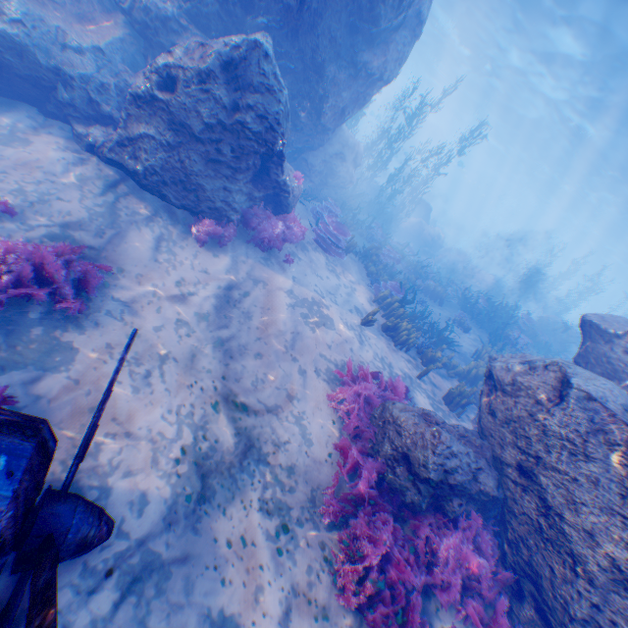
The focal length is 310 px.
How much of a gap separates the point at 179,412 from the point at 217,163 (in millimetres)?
5017

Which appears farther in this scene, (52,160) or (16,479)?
(52,160)

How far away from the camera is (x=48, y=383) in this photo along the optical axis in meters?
3.93

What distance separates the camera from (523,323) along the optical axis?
51.4 ft

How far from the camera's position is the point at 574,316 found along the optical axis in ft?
176

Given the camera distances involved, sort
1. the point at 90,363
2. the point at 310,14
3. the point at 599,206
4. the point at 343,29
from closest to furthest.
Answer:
the point at 90,363
the point at 310,14
the point at 343,29
the point at 599,206

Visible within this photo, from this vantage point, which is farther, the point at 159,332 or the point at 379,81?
the point at 379,81

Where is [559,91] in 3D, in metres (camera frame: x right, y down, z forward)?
(16.15, -14.60, 20.62)

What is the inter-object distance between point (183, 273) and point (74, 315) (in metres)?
2.27

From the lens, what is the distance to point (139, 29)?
7.33m

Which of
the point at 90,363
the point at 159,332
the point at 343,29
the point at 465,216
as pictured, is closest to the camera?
the point at 90,363

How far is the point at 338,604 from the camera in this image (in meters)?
3.98

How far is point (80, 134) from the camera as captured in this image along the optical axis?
6.91m

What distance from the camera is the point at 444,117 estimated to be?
54438 mm

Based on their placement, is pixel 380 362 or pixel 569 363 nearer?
pixel 569 363

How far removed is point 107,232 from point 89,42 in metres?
4.46

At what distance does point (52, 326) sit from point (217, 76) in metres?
5.06

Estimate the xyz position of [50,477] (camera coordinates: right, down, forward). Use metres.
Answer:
(-2.81, 1.74, 3.35)

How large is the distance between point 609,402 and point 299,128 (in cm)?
1066

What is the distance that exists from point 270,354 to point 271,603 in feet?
12.3

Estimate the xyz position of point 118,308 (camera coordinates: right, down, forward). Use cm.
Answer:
(-326, -9, 523)

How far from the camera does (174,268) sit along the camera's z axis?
256 inches

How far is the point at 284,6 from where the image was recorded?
711 centimetres
